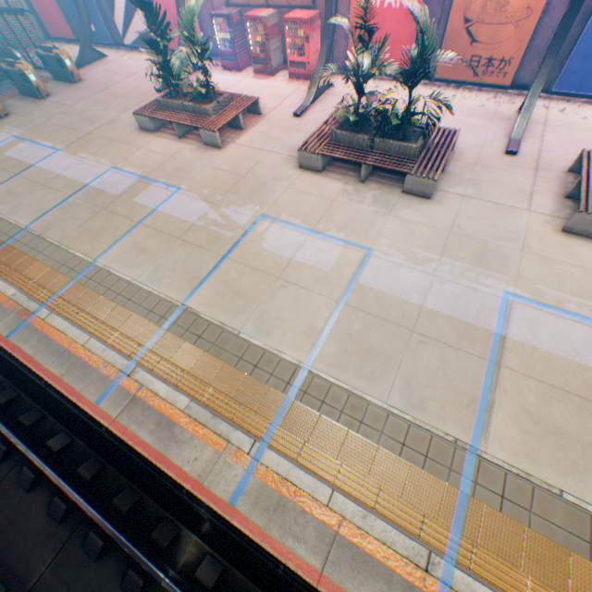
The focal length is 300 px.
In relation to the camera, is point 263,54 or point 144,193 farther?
point 263,54

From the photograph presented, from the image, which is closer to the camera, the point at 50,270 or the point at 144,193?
the point at 50,270

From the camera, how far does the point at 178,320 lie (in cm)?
624

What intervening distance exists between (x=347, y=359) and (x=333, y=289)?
159 centimetres

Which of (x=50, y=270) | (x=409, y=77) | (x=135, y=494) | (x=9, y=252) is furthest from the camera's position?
(x=9, y=252)

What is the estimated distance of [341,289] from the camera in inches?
249

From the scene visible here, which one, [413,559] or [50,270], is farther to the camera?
[50,270]

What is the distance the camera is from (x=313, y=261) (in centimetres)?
686

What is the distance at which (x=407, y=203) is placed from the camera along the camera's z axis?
777 centimetres

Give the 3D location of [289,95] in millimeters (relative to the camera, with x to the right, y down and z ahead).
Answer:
(-247, -8240, 12180)

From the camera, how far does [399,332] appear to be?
18.5ft

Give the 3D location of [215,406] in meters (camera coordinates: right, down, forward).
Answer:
(-1.40, 1.92, 5.13)

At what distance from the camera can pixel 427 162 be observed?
837cm

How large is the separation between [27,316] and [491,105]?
15.2 meters

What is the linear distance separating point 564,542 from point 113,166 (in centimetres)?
1371

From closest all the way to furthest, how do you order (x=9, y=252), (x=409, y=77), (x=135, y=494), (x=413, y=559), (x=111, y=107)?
1. (x=413, y=559)
2. (x=135, y=494)
3. (x=409, y=77)
4. (x=9, y=252)
5. (x=111, y=107)

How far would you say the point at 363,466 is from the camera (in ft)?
14.6

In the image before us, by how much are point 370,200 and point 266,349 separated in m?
4.96

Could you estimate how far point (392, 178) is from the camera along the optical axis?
8.41m

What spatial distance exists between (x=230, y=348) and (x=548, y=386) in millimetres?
5514

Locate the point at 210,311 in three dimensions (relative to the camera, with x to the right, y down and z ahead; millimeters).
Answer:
(-1813, 323, 6273)

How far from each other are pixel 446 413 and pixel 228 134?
428 inches

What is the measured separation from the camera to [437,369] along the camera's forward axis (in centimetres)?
518
